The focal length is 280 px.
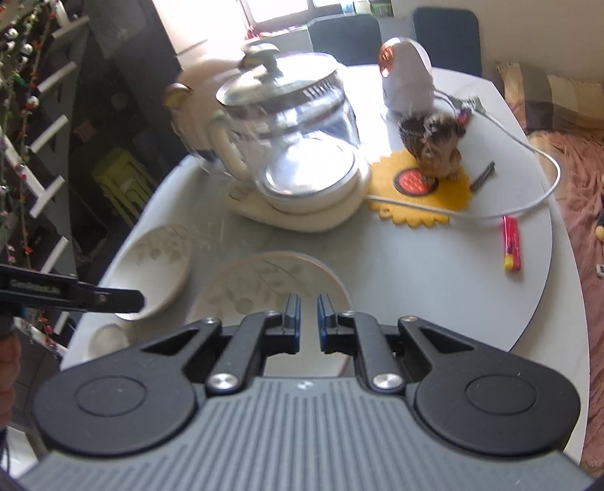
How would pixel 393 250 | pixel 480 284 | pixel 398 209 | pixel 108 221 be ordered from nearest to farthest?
1. pixel 480 284
2. pixel 393 250
3. pixel 398 209
4. pixel 108 221

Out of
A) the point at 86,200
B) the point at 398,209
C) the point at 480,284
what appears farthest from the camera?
the point at 86,200

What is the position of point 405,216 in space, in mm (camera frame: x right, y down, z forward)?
(140, -25, 378)

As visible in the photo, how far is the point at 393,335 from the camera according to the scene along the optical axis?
0.289ft

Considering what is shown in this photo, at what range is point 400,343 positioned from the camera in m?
0.086

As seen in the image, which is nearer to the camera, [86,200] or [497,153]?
[497,153]

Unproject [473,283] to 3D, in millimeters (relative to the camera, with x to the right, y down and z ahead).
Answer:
(201, 59, 291)

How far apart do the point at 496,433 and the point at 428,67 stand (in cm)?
61.9

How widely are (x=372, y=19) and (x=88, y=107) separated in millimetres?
2081

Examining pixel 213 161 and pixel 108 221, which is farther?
pixel 108 221

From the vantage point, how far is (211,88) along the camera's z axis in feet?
1.431

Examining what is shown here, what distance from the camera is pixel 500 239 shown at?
12.38 inches

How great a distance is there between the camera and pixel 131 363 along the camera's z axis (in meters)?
0.055

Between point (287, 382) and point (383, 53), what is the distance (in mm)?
620

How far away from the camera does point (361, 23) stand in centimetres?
104.9

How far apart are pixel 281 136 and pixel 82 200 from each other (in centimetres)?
217.6

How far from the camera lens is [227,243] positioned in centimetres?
44.4

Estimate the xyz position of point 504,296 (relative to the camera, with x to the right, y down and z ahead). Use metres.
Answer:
(0.236, 0.074, 0.267)

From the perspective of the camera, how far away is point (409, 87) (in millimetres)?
495

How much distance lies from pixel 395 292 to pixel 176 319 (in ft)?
1.013

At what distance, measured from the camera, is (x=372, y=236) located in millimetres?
376

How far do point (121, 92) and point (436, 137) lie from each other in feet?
8.252

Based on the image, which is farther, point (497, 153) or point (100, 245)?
point (100, 245)
